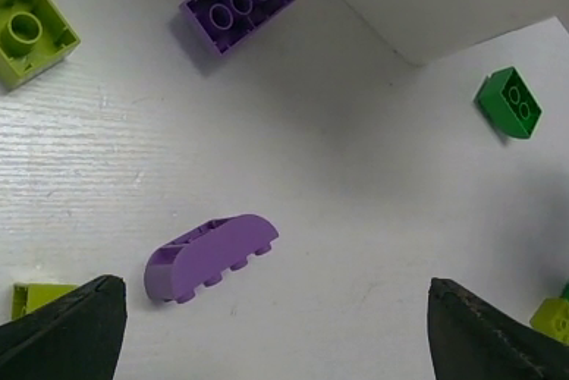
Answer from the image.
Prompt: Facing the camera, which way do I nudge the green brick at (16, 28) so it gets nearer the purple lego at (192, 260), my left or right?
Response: Left.

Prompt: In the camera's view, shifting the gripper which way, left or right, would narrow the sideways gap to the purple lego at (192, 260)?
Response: Left.

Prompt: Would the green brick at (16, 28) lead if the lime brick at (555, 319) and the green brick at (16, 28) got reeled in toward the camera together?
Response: Yes.

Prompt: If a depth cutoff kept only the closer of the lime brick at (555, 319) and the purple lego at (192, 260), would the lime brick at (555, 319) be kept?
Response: No.

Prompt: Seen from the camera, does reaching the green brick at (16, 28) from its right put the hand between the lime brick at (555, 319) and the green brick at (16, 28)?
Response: Yes.

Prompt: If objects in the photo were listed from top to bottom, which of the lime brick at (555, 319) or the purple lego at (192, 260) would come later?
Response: The lime brick.

